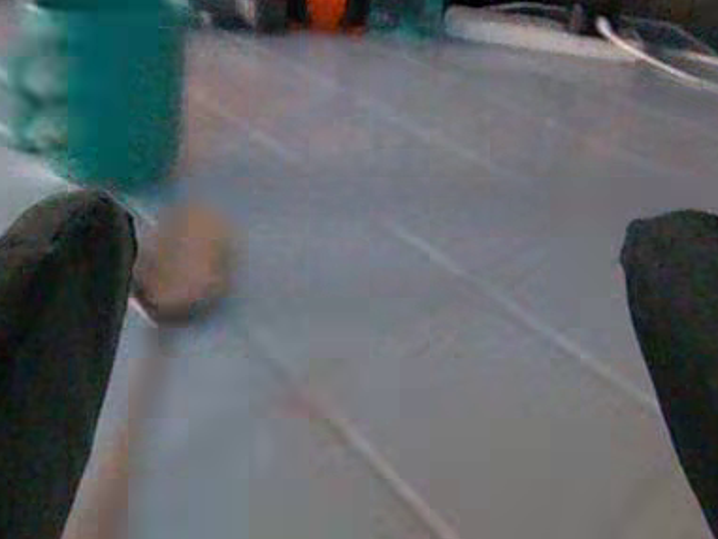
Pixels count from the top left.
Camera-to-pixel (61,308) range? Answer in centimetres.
7.5
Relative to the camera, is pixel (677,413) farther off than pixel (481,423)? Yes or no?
no
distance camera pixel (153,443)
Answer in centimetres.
23.4
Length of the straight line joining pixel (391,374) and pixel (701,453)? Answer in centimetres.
19.4
